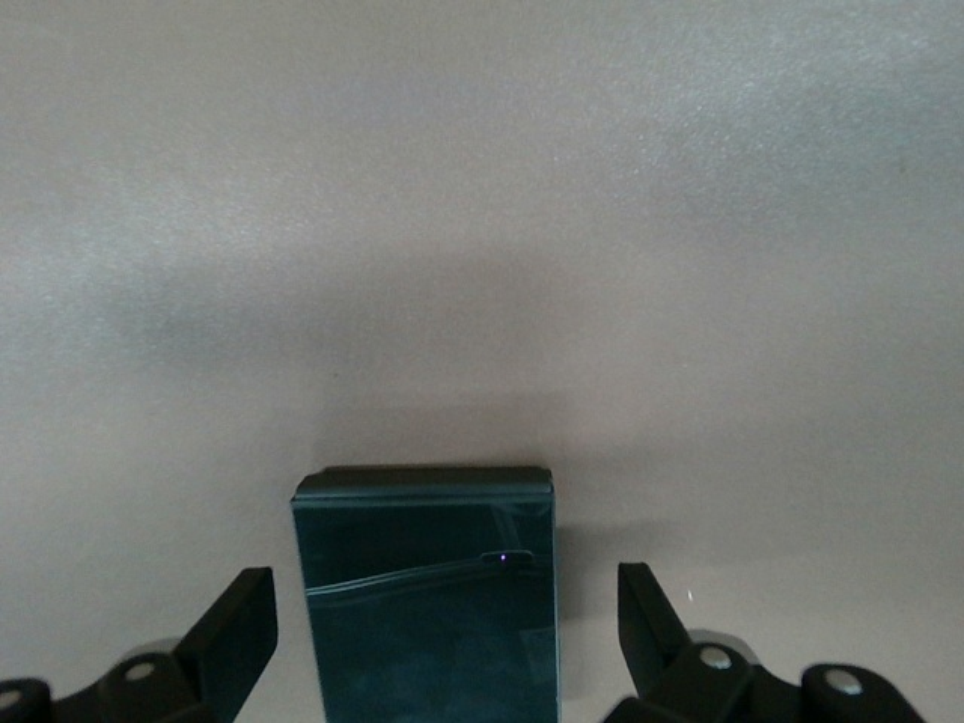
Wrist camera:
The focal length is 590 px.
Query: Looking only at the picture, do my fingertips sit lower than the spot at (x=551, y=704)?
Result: No.
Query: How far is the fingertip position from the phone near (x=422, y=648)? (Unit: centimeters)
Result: 2.0 cm from the fingertips.
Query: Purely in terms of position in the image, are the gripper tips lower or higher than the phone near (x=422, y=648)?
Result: The gripper tips are higher in the image.
